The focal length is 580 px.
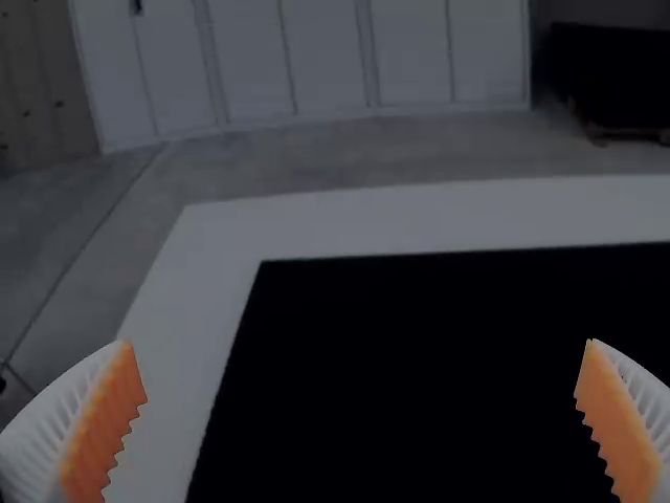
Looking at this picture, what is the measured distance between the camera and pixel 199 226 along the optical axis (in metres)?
1.066

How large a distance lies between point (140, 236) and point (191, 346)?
2.048 metres

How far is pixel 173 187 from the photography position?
10.000 feet

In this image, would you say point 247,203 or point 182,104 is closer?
point 247,203

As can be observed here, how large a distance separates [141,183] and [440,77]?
1.907 meters

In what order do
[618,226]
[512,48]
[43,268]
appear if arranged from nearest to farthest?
[618,226] → [43,268] → [512,48]

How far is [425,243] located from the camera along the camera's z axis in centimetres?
93.6

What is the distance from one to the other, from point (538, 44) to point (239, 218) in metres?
3.245

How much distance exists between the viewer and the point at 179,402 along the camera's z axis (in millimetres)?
688

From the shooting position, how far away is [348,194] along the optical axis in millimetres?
1106

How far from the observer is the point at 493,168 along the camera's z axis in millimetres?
2831

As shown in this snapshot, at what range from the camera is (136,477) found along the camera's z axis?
586 mm

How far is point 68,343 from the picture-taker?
1.986 meters

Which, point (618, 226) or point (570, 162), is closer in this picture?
point (618, 226)

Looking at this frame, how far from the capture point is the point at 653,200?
0.988 metres

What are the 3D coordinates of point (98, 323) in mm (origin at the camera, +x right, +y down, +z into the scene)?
(-1067, 246, 2077)

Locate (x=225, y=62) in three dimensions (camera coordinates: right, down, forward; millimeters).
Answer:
(-881, -1257, 3354)

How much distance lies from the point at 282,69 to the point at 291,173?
0.828 meters

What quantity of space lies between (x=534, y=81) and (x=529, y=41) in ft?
1.777

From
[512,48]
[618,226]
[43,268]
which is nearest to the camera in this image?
[618,226]

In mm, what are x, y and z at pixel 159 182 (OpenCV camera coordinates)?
(-1193, -458, 3138)

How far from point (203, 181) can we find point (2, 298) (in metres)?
1.328

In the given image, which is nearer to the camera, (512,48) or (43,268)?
(43,268)
